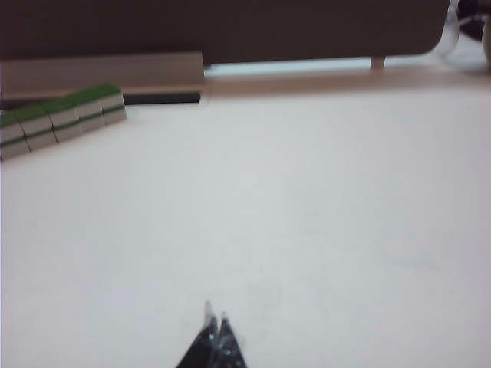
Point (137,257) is 0.0 cm above the table.
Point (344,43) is 5.2 cm above the table.
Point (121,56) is 5.2 cm above the table.
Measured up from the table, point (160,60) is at 4.3 cm.
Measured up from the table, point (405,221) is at 0.0 cm.
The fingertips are 12.3 cm off the table.
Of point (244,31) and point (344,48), point (344,48) is lower.
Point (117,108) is 1.8 cm above the table.
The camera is 20.8 cm above the table.
